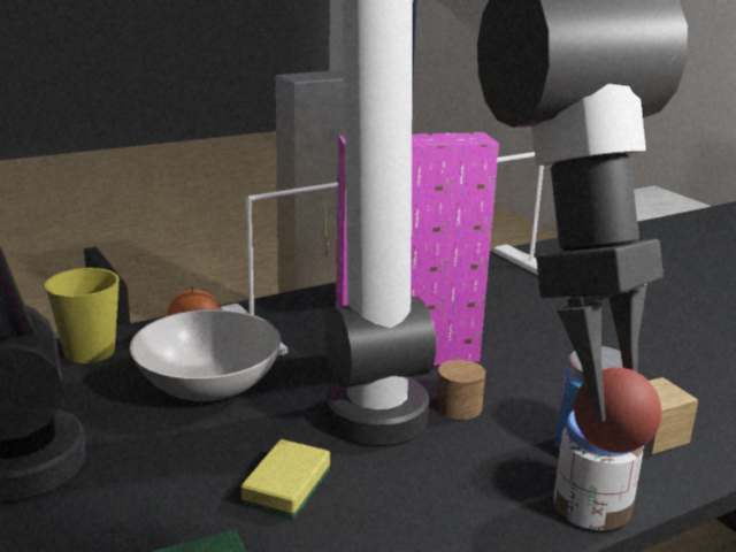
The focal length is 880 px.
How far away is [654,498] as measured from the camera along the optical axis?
924 mm

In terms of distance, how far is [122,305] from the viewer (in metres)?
2.648

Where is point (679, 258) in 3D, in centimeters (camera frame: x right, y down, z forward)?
(54.9, -3.1, 156.1)

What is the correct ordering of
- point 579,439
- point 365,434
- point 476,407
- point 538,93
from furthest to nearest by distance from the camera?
1. point 476,407
2. point 365,434
3. point 579,439
4. point 538,93

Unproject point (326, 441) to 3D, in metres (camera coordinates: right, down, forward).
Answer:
(-0.048, 0.187, 1.005)

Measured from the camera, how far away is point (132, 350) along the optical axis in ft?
3.493

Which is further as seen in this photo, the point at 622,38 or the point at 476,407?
the point at 476,407

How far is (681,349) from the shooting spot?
124.0 cm

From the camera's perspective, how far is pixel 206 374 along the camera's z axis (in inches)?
44.42

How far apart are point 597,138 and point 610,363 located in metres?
0.453

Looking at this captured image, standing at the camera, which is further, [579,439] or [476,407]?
[476,407]

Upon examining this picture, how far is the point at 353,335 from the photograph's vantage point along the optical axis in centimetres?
95.4

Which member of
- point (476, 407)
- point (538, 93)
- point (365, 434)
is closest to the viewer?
point (538, 93)

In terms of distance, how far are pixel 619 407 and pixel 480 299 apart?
0.589 m

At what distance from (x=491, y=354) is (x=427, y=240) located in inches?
8.19

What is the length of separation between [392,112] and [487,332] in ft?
1.533

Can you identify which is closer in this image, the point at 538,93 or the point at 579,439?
the point at 538,93

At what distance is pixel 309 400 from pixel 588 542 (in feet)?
1.242

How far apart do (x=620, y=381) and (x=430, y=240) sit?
54.8 cm

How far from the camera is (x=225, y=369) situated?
3.742 feet

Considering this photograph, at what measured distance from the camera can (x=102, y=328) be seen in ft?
3.743

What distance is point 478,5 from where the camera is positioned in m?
0.625

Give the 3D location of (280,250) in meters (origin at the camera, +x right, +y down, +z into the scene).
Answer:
(-0.284, -0.083, 2.852)
